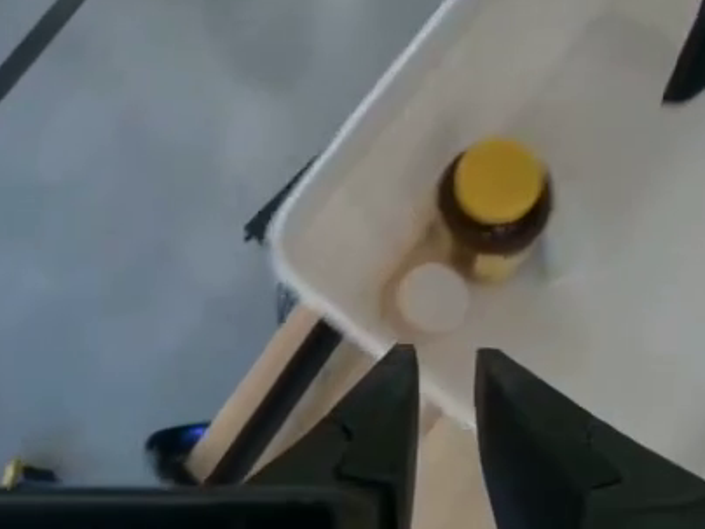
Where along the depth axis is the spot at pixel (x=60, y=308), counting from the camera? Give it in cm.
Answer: 141.0 cm
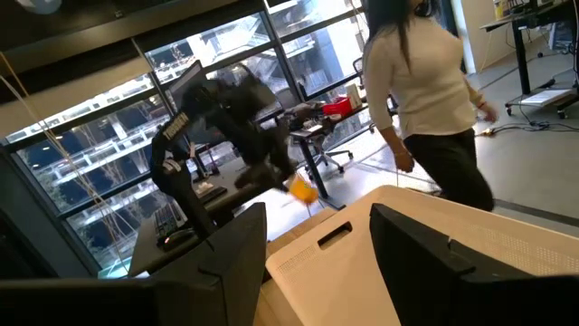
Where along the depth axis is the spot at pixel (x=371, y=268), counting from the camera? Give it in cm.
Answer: 60.4 cm
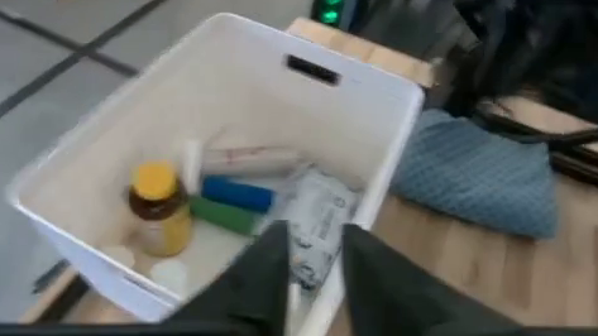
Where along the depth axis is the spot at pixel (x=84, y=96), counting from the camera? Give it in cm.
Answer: 184.6 cm
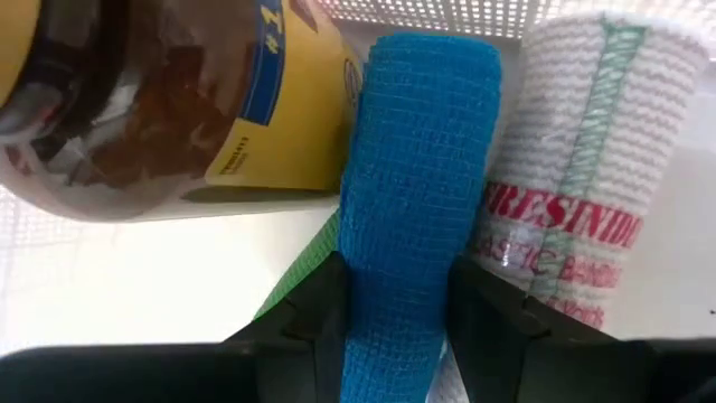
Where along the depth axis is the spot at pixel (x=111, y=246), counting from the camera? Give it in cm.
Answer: 21.1 cm
